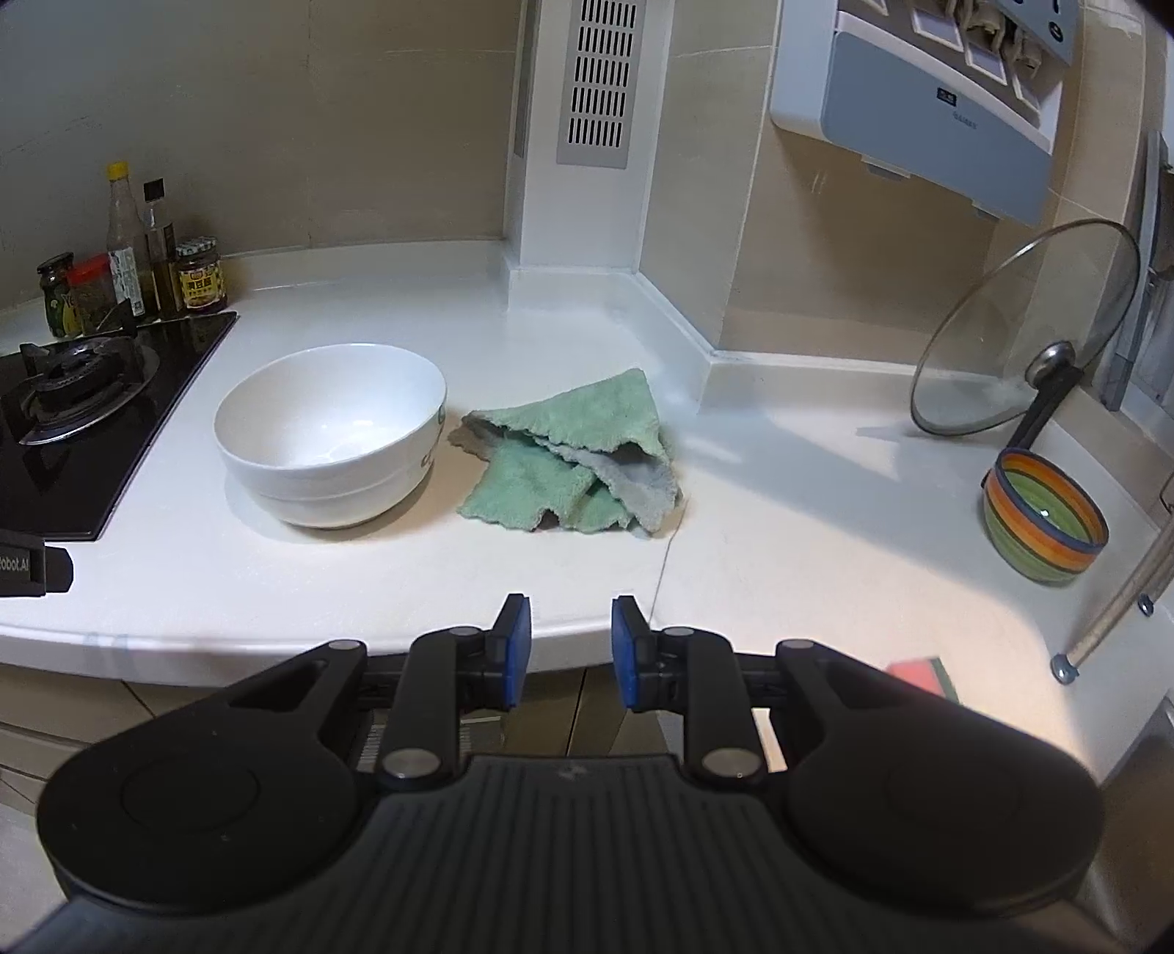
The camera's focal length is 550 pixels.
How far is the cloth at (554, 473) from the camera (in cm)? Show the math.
Physical size ≈ 13.3 cm
Edge pixels: (468, 496), (663, 445)
Size in pixels = √((663 − 468)² + (496 − 445)²) = 202 px
Distance = focal length × physical size / size in pixels = 550 × 13.3 / 202 = 36.2 cm
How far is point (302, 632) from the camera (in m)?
0.264
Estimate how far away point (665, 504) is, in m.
0.341
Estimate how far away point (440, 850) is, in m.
0.042
